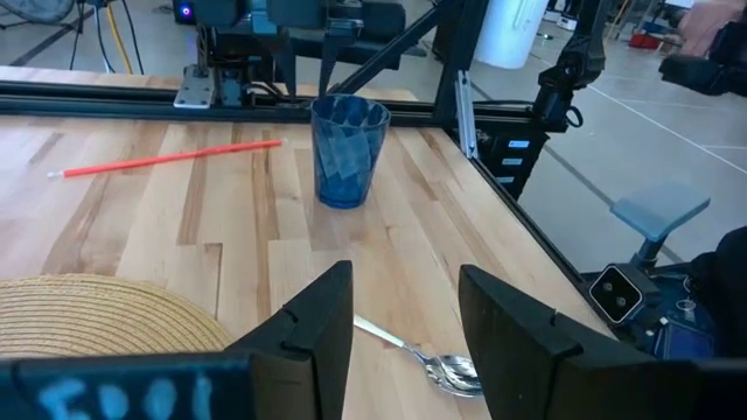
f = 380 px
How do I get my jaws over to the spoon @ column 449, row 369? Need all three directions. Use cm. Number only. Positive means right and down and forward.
5, 17, 15
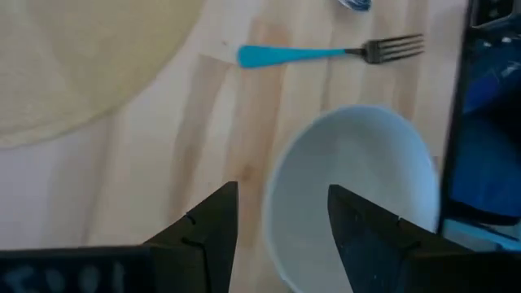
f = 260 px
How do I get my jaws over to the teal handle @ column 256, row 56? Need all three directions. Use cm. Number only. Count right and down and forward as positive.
-2, -5, 17
